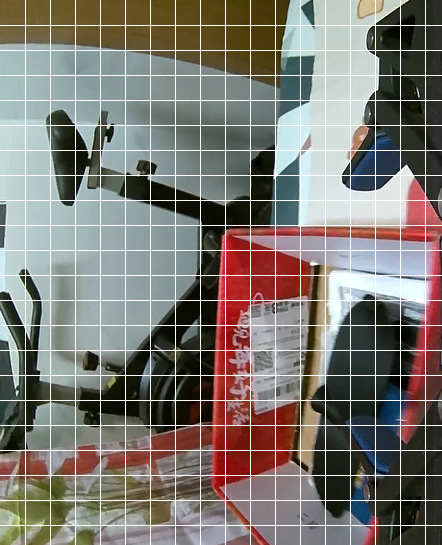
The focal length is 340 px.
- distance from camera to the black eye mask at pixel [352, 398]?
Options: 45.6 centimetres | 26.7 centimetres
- 26.7 centimetres
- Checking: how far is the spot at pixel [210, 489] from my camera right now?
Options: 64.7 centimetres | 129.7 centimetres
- 64.7 centimetres
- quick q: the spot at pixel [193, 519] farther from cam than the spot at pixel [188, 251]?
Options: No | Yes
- No
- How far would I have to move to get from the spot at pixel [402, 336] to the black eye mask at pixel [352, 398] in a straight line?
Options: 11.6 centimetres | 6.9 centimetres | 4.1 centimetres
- 6.9 centimetres
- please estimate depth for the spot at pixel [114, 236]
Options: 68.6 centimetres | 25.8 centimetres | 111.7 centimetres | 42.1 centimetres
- 111.7 centimetres
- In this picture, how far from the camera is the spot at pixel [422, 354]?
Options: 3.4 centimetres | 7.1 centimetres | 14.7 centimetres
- 14.7 centimetres
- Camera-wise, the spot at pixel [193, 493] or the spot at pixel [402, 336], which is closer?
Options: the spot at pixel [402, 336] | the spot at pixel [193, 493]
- the spot at pixel [402, 336]
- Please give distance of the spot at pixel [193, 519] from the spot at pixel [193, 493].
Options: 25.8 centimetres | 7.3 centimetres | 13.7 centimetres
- 7.3 centimetres
